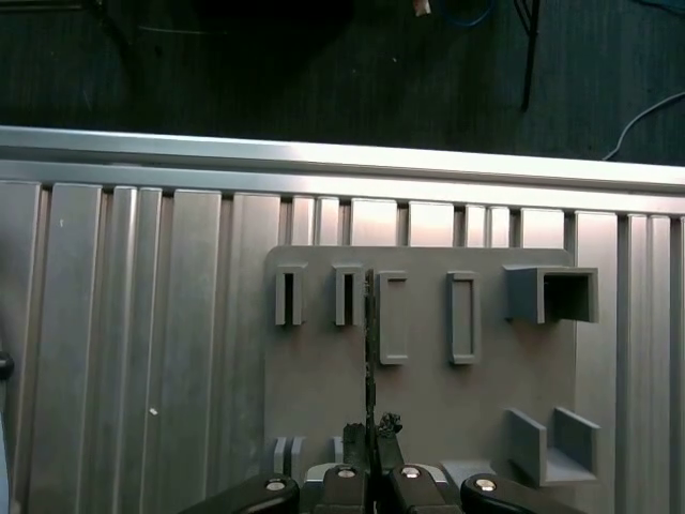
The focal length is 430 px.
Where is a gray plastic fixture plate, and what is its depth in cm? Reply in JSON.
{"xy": [451, 404], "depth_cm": 27.8}
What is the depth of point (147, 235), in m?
0.279
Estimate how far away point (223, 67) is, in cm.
110.3
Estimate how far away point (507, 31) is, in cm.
115.7
